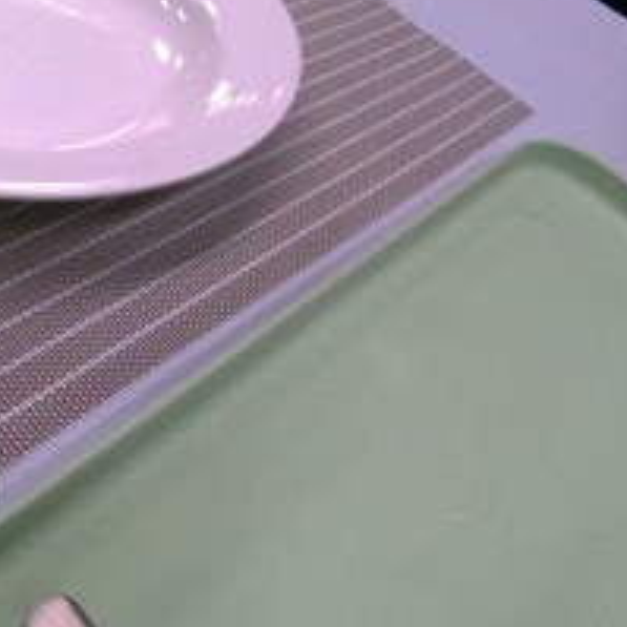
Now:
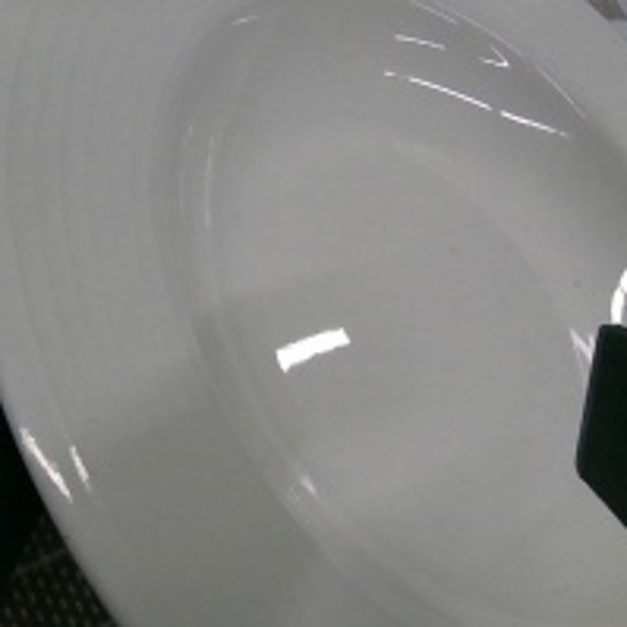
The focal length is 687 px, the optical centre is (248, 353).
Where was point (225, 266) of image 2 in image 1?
out of view
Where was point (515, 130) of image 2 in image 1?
out of view
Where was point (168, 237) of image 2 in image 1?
out of view
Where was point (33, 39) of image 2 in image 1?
out of view
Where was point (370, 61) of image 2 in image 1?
out of view
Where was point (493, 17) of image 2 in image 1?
out of view
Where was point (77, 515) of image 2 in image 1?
out of view
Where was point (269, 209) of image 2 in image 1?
out of view
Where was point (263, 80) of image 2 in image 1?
out of view
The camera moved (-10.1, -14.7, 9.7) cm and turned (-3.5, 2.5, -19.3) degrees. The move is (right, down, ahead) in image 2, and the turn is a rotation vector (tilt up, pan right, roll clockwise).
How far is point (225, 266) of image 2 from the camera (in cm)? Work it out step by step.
Match in image 1: out of view, so can't triangulate
Depth by eye ≈ 12.8 cm
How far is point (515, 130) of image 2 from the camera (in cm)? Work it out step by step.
Match in image 1: out of view, so can't triangulate
Depth by eye ≈ 18.7 cm
